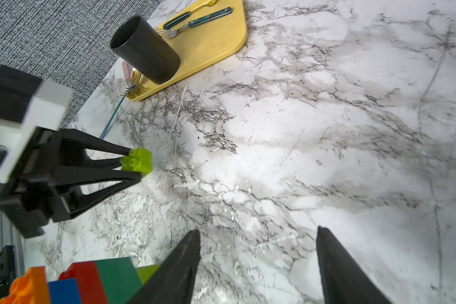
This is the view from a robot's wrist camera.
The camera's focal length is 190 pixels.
Question: I want to know how far the black mug is from the camera. Answer in inches.
Answer: 13.3 in

Question: Quick check: width of the black mug? Answer in inches.
Answer: 2.9 in

Question: what is distance of the yellow tray to the camera
Answer in inches.
Answer: 15.9 in

Question: Not the pixel distance, the real one: how far is the black mug at (x=137, y=43) from the yellow tray at (x=203, y=44)? Answer in inches.
Answer: 4.8 in

